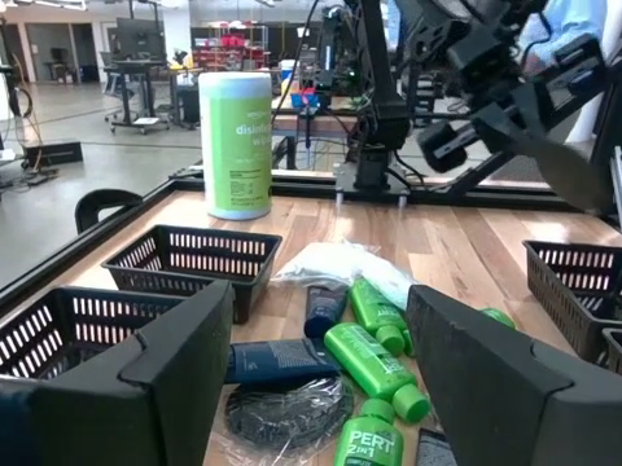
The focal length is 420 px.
When the spot at (473, 266) and the dark tube at (280, 360) are compared by distance to the camera, the closer is the dark tube at (280, 360).
Measured from the camera, the spot at (33, 137) is 4064 millimetres away.
The distance between the lens and the spot at (377, 289) is 411 millimetres.
